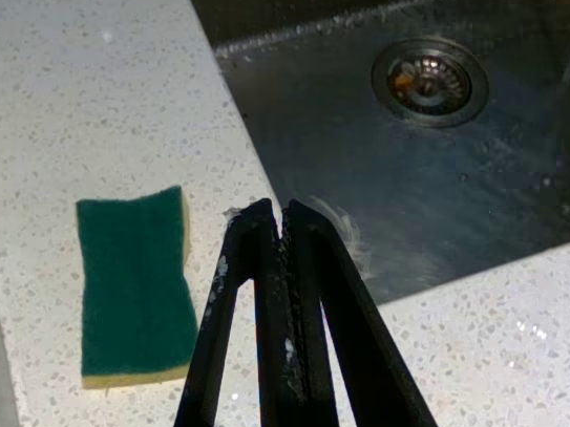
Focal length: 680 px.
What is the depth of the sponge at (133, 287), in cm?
34.7
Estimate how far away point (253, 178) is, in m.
0.370
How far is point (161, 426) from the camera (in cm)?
31.5
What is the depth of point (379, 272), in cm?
59.6
